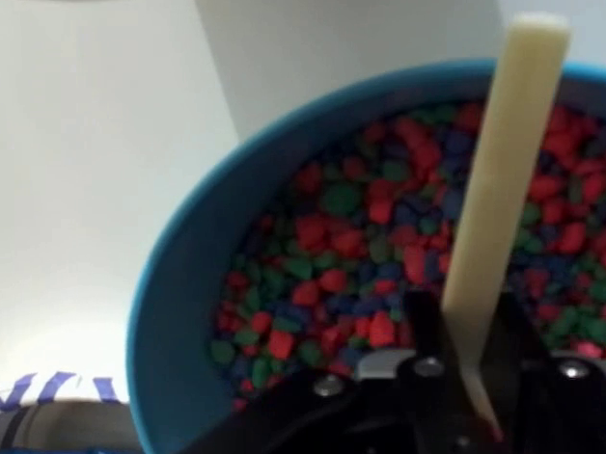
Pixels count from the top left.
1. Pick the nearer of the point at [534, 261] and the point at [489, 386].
the point at [489, 386]
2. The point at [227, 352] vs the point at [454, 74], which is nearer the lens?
the point at [454, 74]
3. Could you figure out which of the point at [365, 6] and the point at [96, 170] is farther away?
the point at [96, 170]
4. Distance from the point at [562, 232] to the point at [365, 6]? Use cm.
8.0 centimeters
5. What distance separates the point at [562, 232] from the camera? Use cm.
17.8 centimeters
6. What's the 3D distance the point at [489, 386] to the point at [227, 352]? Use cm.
7.8 centimeters
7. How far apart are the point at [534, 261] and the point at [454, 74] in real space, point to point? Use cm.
7.0 centimeters
